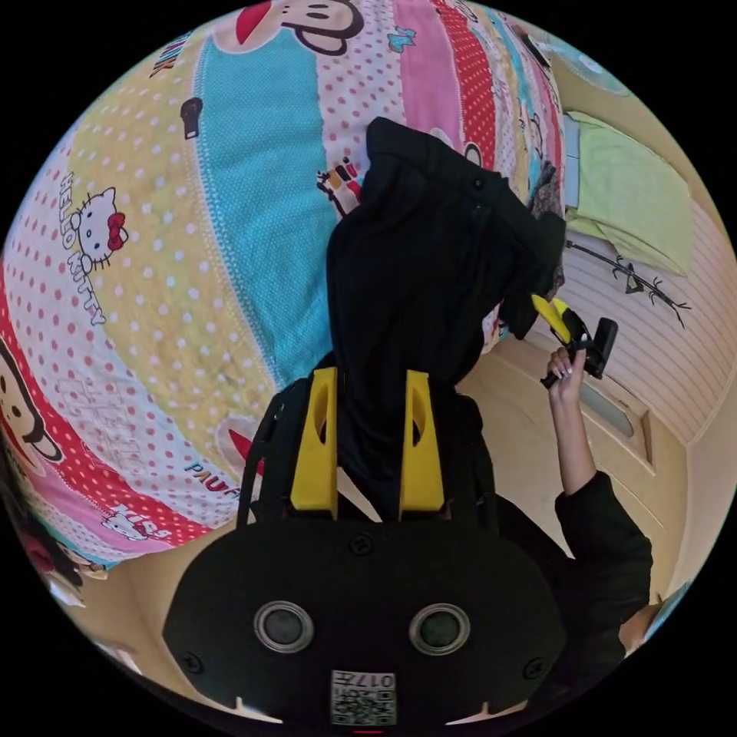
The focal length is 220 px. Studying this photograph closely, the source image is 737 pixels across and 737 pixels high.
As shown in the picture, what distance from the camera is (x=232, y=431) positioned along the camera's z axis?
0.615 feet

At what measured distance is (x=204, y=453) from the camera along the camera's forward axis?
17.1cm

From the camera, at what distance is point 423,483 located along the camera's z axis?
0.067 m

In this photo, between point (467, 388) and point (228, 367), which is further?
point (467, 388)

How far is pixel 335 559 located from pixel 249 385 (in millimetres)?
178

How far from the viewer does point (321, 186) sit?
0.134 meters

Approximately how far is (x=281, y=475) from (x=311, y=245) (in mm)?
171

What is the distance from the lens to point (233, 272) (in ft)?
0.424

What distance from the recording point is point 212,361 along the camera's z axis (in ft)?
0.486

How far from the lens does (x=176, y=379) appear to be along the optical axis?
132 millimetres

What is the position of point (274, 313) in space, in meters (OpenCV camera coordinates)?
(-0.082, -0.053, 0.168)

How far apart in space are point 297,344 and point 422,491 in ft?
0.566

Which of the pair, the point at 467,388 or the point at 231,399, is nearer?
the point at 231,399

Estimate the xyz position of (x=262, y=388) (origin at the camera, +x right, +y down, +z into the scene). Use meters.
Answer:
(-0.104, 0.012, 0.193)

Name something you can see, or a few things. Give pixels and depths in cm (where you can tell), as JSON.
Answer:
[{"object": "bed cover", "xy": [192, 269], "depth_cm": 10.7}, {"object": "dark sleeve", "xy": [599, 537]}, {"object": "black pants", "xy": [418, 269]}]

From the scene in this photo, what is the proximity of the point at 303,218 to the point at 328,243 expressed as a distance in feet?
0.106

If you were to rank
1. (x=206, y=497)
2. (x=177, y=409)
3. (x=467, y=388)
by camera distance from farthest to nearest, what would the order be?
1. (x=467, y=388)
2. (x=206, y=497)
3. (x=177, y=409)

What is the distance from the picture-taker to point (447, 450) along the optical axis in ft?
0.252
